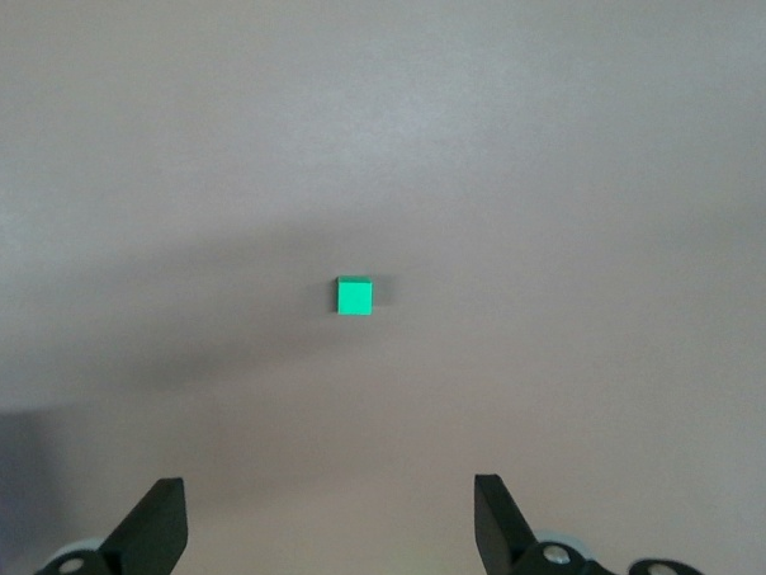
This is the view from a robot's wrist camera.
(1) What's the approach-axis offset to the green cube @ x=353, y=295 from the fingertips?
Solution: approximately 36.7 centimetres
(2) How far does the green cube @ x=353, y=295 sit to either side of the jaws?
Solution: right: 0.3 centimetres
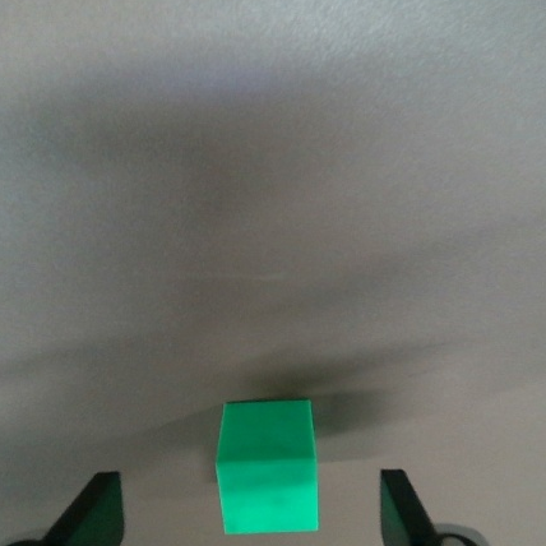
(3) What's the approach-axis offset to the green cube @ x=271, y=464 from the fingertips?
Solution: approximately 0.7 centimetres
(4) How far does the green cube @ x=271, y=464 sit to either side of the jaws?
Solution: right: 0.6 centimetres
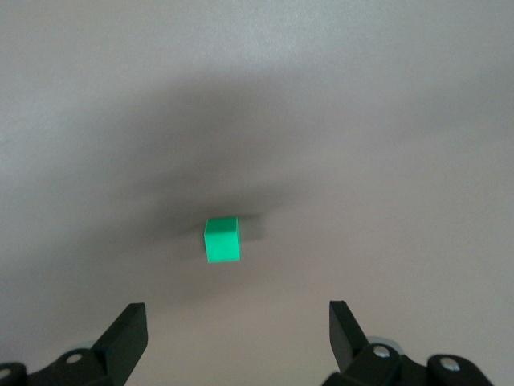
(5) What's the approach-axis offset to the bright green cube @ x=222, y=240 from the fingertips?
Solution: approximately 17.1 centimetres
(6) How far does the bright green cube @ x=222, y=240 sit to either side of the jaws?
Solution: left: 2.6 centimetres
